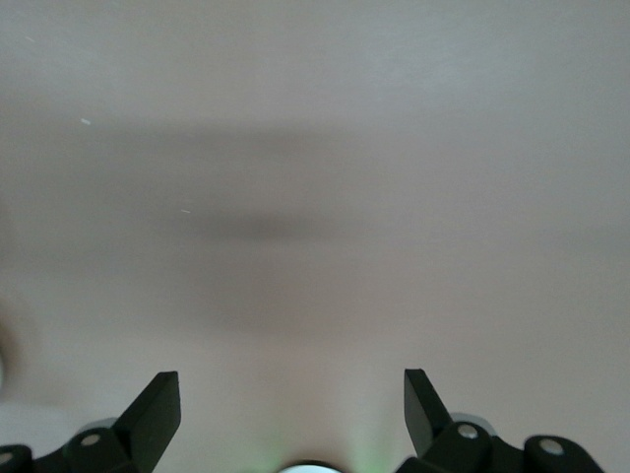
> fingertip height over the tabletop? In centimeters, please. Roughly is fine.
33
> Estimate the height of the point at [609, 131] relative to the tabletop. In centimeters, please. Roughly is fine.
0
